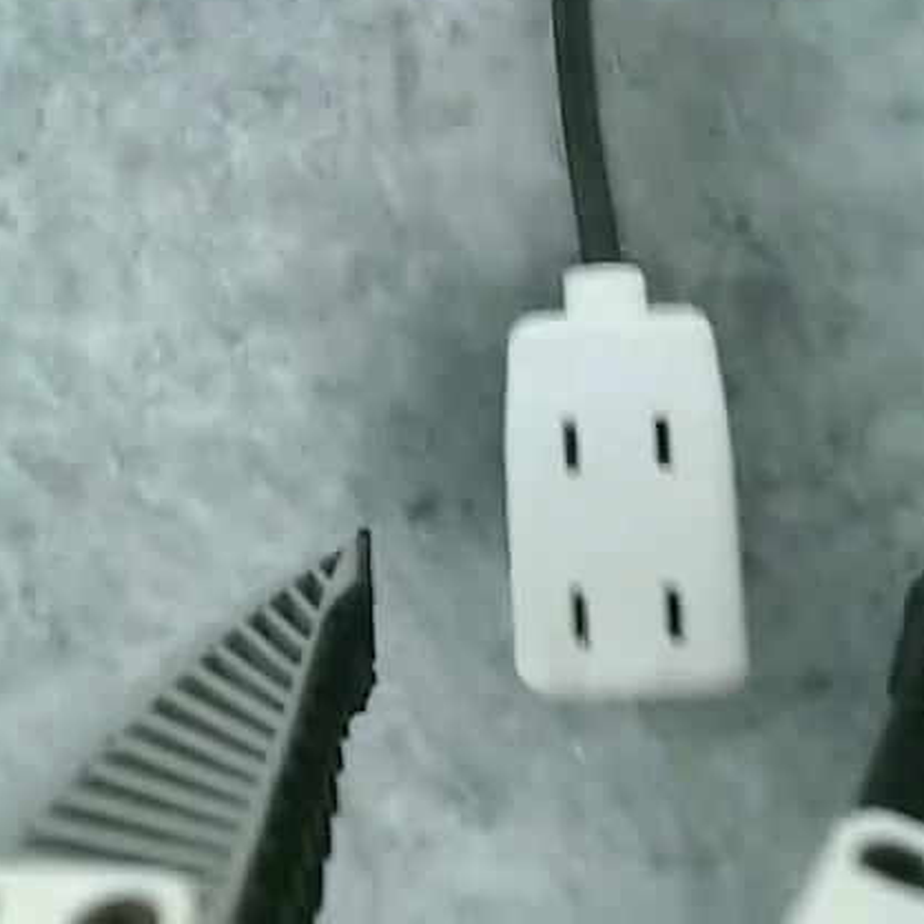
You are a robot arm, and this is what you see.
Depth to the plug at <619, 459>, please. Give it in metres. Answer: 0.131
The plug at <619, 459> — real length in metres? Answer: 0.059
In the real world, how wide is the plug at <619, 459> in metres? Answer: 0.029
